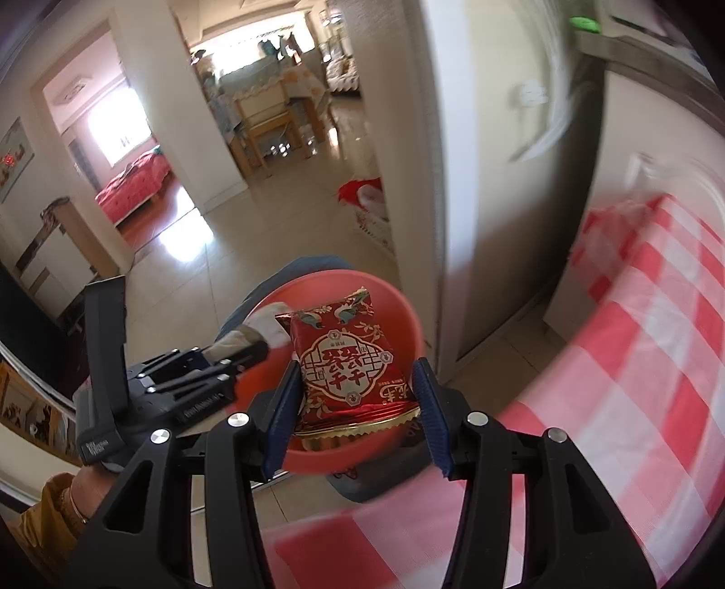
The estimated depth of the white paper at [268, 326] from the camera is 9.5 inches.
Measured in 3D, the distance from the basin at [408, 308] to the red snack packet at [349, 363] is 6.5 inches.
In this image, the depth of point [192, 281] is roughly 52.7 inches.
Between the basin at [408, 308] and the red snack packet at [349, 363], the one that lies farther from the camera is the basin.
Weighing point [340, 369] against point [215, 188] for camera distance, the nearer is point [340, 369].
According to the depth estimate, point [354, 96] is 132.0 inches from the camera.
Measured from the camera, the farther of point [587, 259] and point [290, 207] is point [290, 207].
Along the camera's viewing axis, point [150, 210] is 100.7 inches out.
